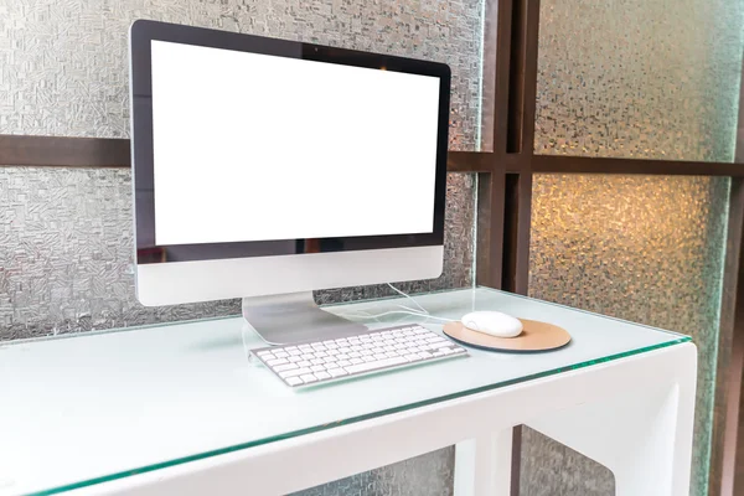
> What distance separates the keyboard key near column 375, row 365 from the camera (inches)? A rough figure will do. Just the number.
38
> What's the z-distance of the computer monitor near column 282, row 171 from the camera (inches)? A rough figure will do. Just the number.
43
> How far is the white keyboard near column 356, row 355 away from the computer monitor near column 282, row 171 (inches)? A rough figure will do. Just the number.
11
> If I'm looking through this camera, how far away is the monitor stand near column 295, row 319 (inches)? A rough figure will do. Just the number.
45
